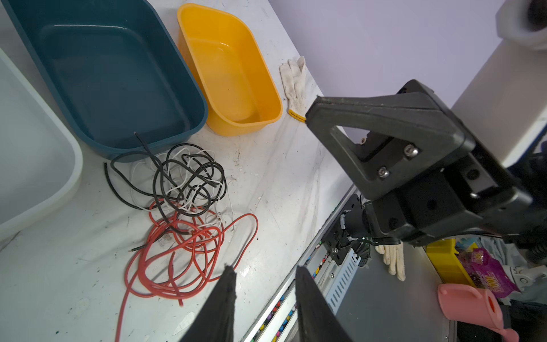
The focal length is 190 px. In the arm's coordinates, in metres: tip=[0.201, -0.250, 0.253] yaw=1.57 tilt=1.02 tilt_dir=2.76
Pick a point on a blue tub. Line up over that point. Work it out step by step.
Blue tub: at (105, 54)
Going straight down, the gripper lands at: (179, 271)
Error right in the image ≈ -0.166 m
Error up in the image ≈ 0.292 m
Image right, in the arm's axes = (cos(yaw), sin(yaw)) = (cos(1.57), sin(1.57)) = (0.001, 1.000)
Image up, in the arm's axes = (-sin(yaw), cos(yaw)) = (-1.000, 0.001)
Move = error right × image right + error up × image up = -0.166 × (0.001, 1.000) + 0.292 × (-1.000, 0.001) = (-0.292, -0.166) m
Goal = tip + move = (0.201, -0.250) + (-0.292, -0.166) = (-0.091, -0.416) m
Distance to move = √((-0.292)² + (-0.166)²) = 0.336 m
Lined up to begin with (within 0.02 m)? 0.336 ≥ 0.02, so no
